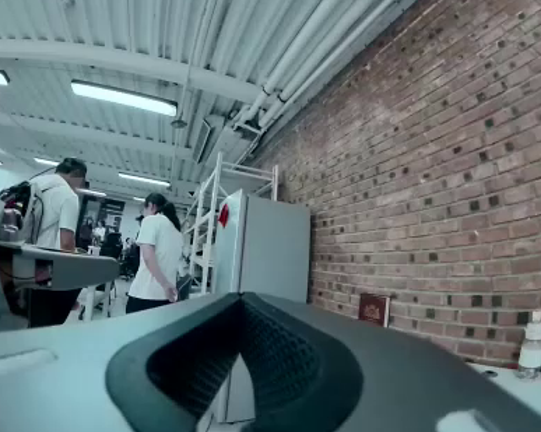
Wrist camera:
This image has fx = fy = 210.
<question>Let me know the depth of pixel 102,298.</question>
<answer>162.2 centimeters</answer>
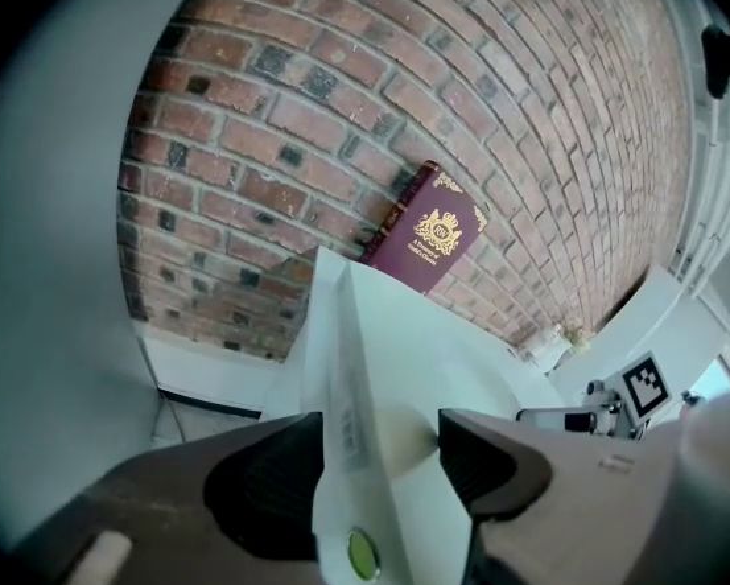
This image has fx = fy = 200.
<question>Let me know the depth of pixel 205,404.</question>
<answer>45.9 centimeters</answer>
